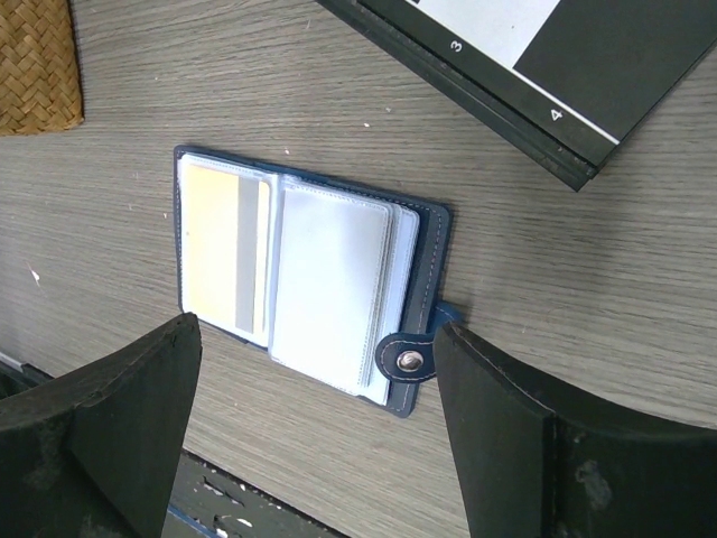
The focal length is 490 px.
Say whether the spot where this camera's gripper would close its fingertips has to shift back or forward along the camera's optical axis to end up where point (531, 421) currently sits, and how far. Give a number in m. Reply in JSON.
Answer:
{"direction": "back", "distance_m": 0.067}

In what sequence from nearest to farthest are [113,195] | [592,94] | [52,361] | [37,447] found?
[37,447] → [592,94] → [113,195] → [52,361]

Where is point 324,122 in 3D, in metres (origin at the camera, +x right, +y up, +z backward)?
(-0.016, 0.066, -0.217)

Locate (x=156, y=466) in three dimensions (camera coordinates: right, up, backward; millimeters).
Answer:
(-46, -45, -107)

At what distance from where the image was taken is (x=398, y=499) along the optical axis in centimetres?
25.2

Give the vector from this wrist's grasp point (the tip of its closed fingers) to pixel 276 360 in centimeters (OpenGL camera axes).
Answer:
(-3.1, -3.1, -10.5)

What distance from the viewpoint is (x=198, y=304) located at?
0.279 m

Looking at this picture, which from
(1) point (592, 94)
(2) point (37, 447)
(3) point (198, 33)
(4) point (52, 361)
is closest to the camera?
(2) point (37, 447)

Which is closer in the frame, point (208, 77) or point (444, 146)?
point (444, 146)

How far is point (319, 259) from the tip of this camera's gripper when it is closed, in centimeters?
7.9

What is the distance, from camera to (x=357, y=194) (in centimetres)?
21.0

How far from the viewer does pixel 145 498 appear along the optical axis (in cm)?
10.0

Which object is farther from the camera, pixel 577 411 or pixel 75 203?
pixel 75 203

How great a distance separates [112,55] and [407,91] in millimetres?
194

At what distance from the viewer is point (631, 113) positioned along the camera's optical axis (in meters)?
0.128

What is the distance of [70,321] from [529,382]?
0.403 m

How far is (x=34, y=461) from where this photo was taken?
61 mm

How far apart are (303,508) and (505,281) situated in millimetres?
195

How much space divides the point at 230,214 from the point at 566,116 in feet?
0.547

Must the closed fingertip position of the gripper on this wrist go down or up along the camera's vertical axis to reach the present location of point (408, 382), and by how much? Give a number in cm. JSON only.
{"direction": "down", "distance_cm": 2.5}

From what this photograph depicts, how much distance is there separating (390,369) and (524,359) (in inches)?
2.25

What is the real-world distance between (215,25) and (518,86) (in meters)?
0.164

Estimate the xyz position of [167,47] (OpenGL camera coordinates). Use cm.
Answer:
(-10.3, 12.0, -25.5)

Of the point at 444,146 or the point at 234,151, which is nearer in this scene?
the point at 444,146

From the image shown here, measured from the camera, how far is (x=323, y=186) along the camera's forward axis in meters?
0.217

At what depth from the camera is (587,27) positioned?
12.8 cm

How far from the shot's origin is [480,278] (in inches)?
7.84
